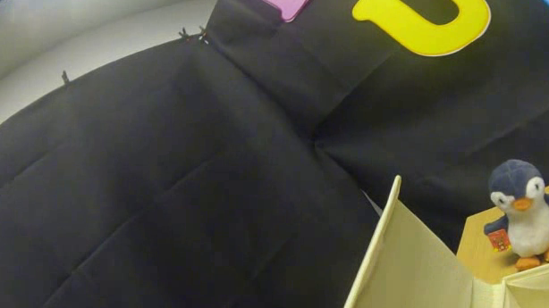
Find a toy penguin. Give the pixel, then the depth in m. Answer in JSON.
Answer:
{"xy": [527, 213], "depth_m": 0.346}

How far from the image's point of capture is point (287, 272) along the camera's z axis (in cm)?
74.3

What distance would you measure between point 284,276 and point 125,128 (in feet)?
2.26

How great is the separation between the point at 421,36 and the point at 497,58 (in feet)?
0.68

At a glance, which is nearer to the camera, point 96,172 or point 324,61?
point 96,172

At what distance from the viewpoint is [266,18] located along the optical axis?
3.171 feet

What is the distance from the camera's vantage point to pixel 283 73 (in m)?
1.04

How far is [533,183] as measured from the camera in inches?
13.03

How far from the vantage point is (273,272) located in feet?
2.40

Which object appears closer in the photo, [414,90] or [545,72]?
[545,72]

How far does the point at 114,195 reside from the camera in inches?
27.54

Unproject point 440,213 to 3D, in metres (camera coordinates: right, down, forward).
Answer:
(0.561, 0.210, 0.863)

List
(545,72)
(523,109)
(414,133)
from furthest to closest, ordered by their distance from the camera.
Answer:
1. (414,133)
2. (523,109)
3. (545,72)

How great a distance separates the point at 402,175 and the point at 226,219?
1.923ft

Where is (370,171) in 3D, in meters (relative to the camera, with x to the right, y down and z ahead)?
(0.335, 0.064, 0.993)

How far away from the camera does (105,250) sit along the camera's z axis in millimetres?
612

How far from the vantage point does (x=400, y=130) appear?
84.7cm

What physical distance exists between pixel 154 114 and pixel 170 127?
79mm
